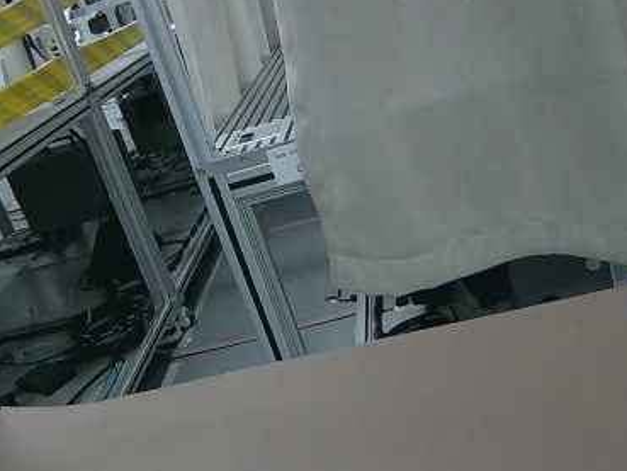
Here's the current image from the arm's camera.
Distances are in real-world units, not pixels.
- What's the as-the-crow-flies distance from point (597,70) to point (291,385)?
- 0.339 metres.
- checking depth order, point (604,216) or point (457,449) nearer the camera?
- Point (457,449).
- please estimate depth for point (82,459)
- 0.446 metres.
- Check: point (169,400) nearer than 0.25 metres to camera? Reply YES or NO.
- NO.
